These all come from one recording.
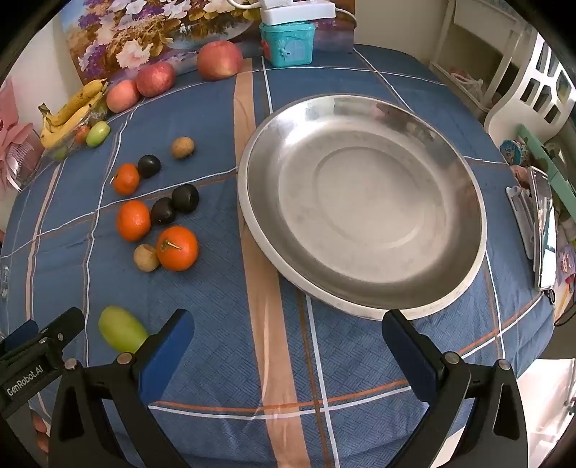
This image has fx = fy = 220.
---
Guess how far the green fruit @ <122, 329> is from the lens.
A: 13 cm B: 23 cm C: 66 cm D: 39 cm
A: 13 cm
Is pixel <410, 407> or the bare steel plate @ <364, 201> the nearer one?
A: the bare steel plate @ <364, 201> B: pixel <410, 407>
B: pixel <410, 407>
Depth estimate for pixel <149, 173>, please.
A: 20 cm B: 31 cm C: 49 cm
A: 20 cm
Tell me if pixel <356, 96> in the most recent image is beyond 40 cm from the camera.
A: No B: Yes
A: No
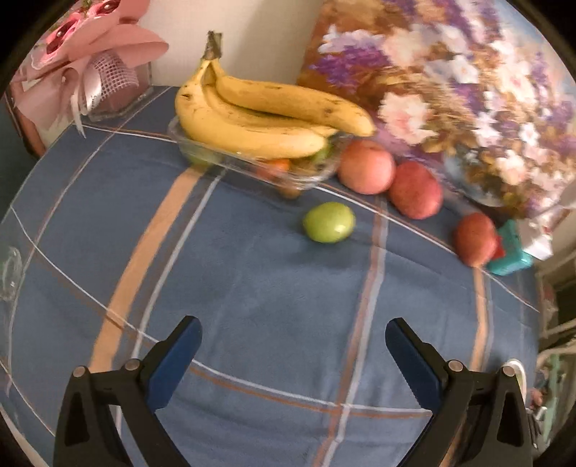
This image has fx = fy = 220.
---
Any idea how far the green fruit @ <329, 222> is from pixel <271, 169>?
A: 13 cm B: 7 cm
B: 7 cm
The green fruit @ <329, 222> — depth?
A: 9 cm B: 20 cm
B: 20 cm
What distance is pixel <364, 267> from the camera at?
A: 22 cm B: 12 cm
A: 22 cm
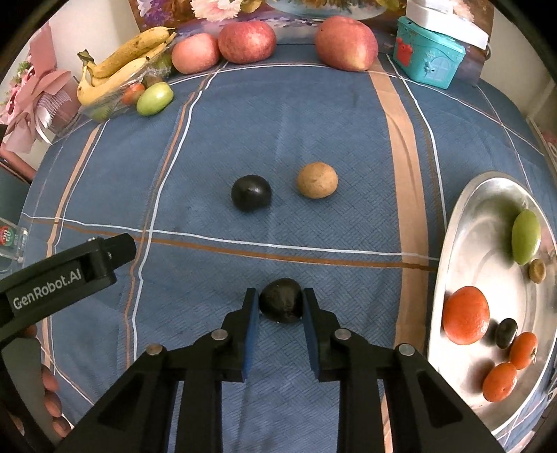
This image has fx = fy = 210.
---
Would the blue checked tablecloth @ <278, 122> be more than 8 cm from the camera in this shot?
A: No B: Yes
B: Yes
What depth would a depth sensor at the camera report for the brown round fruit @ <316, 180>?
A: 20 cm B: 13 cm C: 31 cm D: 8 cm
B: 13 cm
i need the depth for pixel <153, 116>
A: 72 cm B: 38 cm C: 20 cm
C: 20 cm
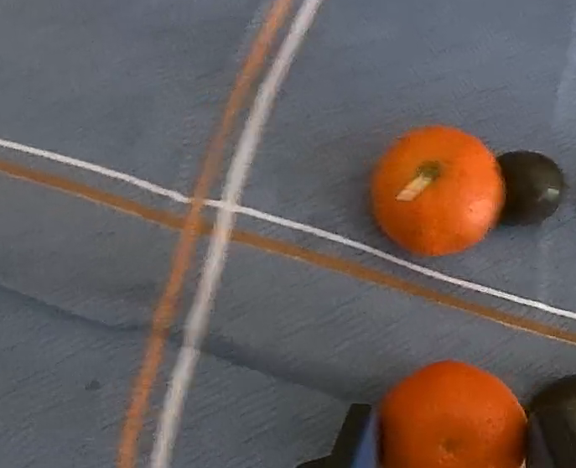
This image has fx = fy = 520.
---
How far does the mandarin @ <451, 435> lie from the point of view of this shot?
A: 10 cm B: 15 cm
A: 10 cm
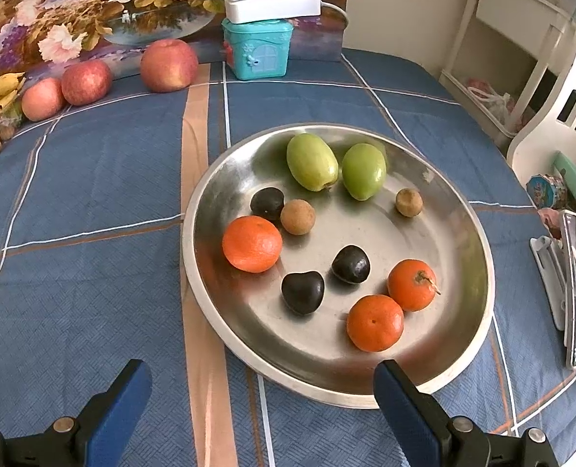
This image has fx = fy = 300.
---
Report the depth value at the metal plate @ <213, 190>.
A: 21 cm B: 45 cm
A: 21 cm
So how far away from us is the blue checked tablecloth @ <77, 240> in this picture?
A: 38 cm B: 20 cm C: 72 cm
B: 20 cm
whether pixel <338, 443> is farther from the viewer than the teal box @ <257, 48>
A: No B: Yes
A: No
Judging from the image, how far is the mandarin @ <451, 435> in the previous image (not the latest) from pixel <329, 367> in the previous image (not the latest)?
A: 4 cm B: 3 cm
A: 4 cm
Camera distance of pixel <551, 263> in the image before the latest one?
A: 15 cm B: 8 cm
A: 15 cm
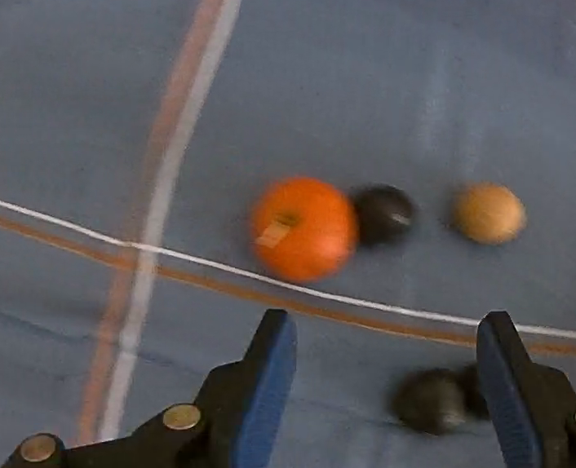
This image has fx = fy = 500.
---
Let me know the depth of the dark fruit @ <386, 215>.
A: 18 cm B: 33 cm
A: 18 cm
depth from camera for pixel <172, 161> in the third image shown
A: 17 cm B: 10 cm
A: 17 cm
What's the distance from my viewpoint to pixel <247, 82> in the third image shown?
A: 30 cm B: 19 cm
B: 19 cm
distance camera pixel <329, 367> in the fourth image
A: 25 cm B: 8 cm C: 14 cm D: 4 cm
C: 14 cm
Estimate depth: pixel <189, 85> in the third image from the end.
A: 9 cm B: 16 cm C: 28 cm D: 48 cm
B: 16 cm
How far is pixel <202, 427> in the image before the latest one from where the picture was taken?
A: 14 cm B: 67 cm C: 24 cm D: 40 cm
A: 14 cm
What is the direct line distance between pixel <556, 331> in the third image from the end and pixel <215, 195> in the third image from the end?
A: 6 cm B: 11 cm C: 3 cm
B: 11 cm
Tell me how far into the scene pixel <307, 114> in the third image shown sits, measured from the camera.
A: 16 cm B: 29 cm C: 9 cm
A: 16 cm
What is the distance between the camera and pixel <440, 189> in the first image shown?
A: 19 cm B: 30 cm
A: 19 cm
